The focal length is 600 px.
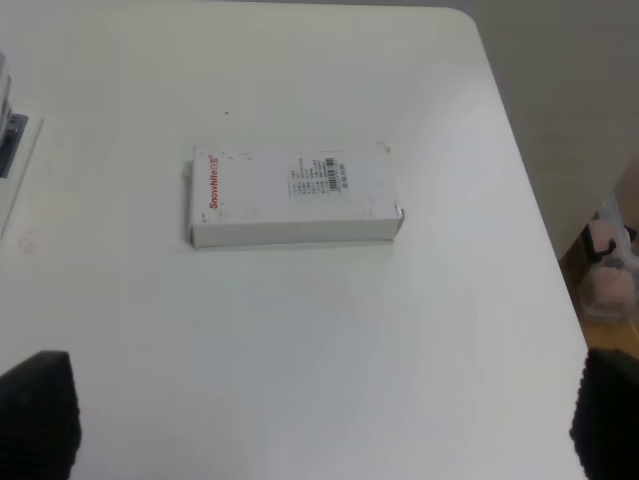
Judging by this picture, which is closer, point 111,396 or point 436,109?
point 111,396

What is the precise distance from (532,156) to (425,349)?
0.610 meters

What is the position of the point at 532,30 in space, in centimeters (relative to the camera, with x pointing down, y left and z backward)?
(-25.6, -25.9, -73.0)

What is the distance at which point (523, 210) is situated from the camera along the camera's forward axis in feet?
1.594

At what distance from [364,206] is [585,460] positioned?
0.333 meters

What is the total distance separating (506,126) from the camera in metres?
0.544

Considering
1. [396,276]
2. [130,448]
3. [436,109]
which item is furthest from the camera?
[436,109]

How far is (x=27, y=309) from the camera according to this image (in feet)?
1.333

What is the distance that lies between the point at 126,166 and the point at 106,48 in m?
0.158

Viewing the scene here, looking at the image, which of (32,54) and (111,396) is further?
(32,54)

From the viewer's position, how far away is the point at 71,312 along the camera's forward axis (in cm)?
40.7

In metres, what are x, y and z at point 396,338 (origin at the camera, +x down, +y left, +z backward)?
(0.064, -0.054, -0.410)

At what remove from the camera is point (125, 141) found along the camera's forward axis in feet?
1.655

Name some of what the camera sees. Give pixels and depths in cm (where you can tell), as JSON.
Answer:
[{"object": "box", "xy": [295, 195], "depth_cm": 44.5}, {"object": "stapler", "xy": [11, 140]}]

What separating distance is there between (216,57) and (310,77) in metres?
0.093

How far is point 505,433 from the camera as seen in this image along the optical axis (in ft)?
1.233

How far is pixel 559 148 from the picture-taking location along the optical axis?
2.999 ft

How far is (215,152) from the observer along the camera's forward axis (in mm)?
465
